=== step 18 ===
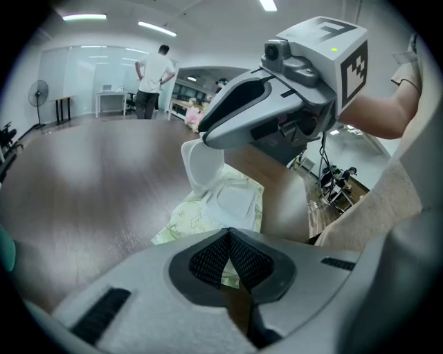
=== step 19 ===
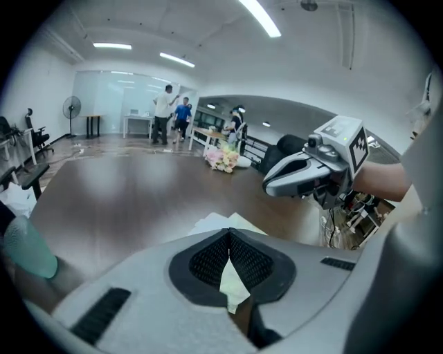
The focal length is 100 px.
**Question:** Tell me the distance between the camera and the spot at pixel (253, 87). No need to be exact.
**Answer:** approx. 232 centimetres

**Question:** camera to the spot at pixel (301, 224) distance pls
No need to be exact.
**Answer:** approx. 38 centimetres

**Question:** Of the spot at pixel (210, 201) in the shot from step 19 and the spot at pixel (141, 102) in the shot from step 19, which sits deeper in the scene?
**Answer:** the spot at pixel (141, 102) in the shot from step 19

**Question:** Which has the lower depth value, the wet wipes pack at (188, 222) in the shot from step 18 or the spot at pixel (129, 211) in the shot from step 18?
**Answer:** the wet wipes pack at (188, 222) in the shot from step 18

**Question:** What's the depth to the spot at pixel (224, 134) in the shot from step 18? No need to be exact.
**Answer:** approx. 10 centimetres

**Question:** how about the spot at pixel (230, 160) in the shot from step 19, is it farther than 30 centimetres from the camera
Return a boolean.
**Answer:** true

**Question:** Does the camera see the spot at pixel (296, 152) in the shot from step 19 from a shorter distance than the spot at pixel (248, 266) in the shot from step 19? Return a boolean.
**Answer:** false

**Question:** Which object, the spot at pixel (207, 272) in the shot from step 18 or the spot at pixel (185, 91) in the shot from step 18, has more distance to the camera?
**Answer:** the spot at pixel (185, 91) in the shot from step 18

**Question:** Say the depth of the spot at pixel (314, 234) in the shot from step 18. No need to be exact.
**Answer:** approx. 145 centimetres

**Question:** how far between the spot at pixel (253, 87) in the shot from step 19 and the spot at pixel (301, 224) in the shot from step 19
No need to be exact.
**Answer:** approx. 336 centimetres

